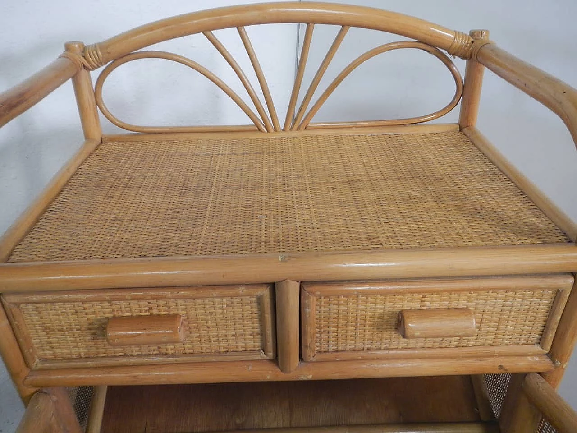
### How far off is the drawer with woven front at column 432, row 316 from whoever took this picture (millimeters)?
878 millimetres

### How far off is the vertical bamboo post at column 84, row 96 from whoever took this picture (millimeters)?
1118 millimetres

### How far off is pixel column 69, row 338 from whoever took this picture (millimeters)?
900 millimetres

### How far off is pixel column 509, row 292 from whoever took this picture (millimeters)?
887 millimetres

### How far off is pixel column 267, row 133 from whoever took this picture (millimeters)?
1146 millimetres

